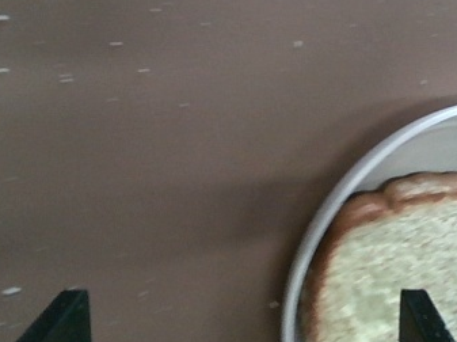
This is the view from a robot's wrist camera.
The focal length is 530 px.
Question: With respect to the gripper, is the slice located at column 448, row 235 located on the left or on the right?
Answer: Hmm, right.

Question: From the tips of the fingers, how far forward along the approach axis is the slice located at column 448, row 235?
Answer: 11.2 centimetres ahead.

